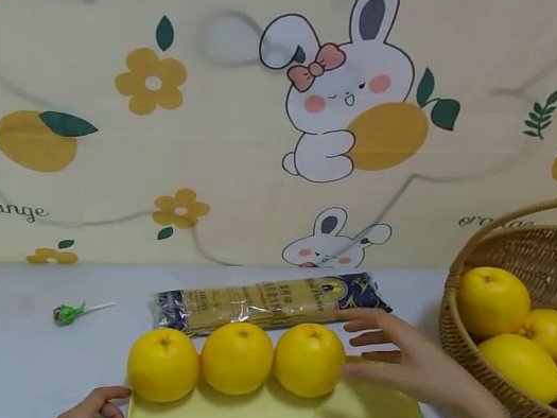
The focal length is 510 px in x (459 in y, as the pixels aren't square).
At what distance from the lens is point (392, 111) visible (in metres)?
0.545

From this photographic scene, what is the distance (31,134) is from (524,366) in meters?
0.566

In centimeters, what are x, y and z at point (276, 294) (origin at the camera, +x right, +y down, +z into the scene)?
(-0.3, 12.0, 64.0)

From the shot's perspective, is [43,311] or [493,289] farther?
[43,311]

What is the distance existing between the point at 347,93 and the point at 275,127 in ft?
0.264

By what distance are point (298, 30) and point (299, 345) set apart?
0.330 meters

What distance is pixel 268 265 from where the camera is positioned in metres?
0.729

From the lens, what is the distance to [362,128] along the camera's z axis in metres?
0.555

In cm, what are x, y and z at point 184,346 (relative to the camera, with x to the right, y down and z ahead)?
(-9.6, 15.5, 49.9)

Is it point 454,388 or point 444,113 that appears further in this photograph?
point 444,113

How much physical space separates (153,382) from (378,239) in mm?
366

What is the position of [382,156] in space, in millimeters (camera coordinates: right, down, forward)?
(113, -63, 589)

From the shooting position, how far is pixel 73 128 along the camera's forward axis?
52.2 cm

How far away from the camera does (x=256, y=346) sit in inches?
19.92

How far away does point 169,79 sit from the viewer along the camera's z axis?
502 mm

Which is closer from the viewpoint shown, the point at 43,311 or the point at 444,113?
the point at 444,113

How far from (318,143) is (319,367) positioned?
26.1cm

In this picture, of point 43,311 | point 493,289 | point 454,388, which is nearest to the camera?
point 454,388

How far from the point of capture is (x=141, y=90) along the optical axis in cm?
50.5

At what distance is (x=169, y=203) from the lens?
24.50 inches

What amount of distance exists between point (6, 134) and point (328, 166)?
35.1 cm

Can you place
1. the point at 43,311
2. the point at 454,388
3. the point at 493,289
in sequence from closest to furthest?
the point at 454,388 < the point at 493,289 < the point at 43,311

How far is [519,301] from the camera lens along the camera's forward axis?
54.9cm
